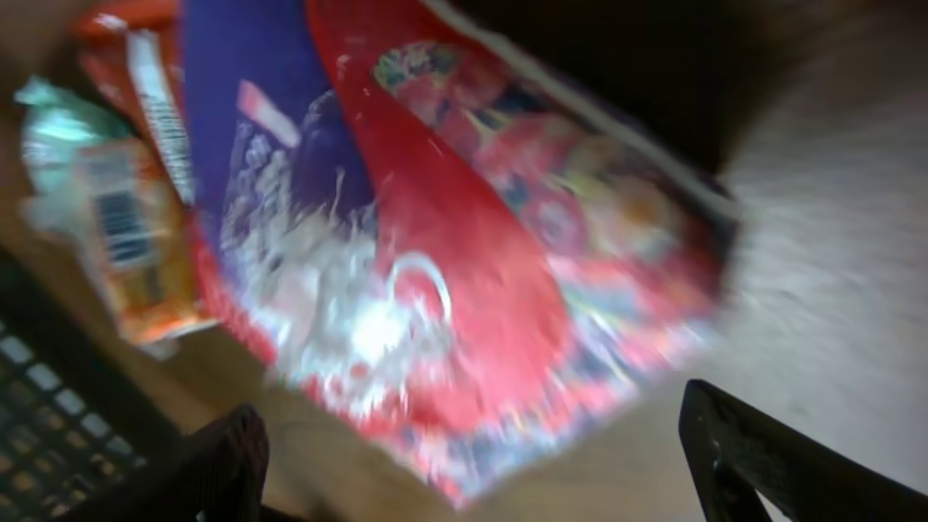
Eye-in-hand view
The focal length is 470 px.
Q: Camera distance of the orange packet near (131,209) (mm)?
A: 168 millimeters
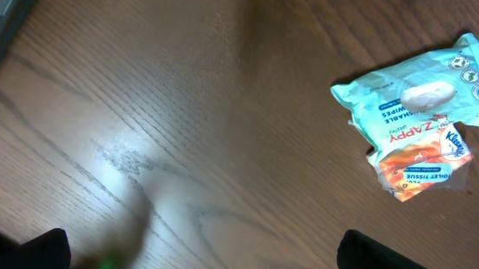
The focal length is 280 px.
Q: Camera distance of the teal pack near (393,127) (mm)?
A: 242 millimeters
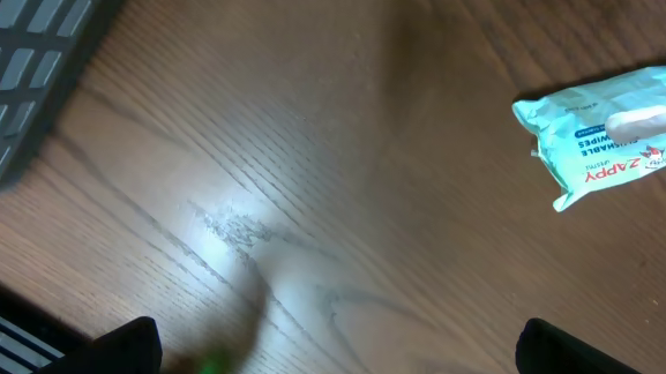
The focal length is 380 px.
Q: Camera distance of the wipes packet (mm)?
A: 239 millimeters
